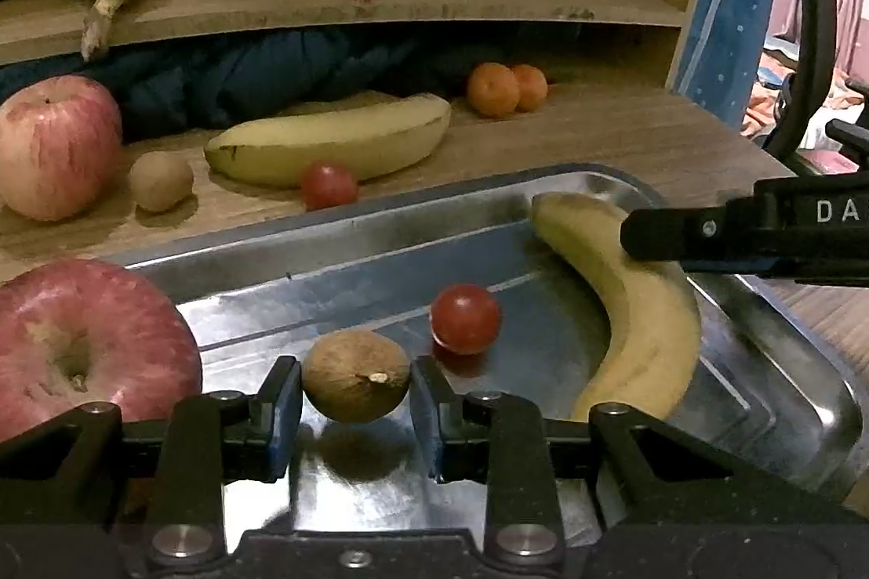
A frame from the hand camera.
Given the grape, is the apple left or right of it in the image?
left
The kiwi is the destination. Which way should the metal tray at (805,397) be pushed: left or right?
left
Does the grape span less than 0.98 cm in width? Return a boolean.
false
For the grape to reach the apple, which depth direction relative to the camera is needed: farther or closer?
closer
